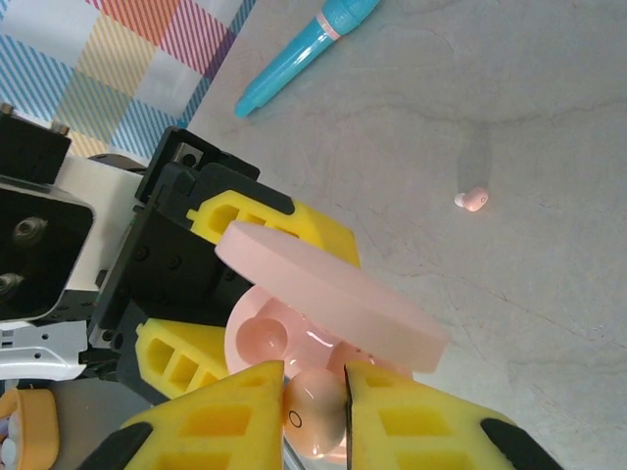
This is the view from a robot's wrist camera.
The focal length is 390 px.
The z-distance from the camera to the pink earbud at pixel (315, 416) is 0.086 metres.
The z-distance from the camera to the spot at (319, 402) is 0.086 metres.
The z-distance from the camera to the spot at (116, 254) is 0.160 metres.
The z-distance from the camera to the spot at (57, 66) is 0.525 metres.
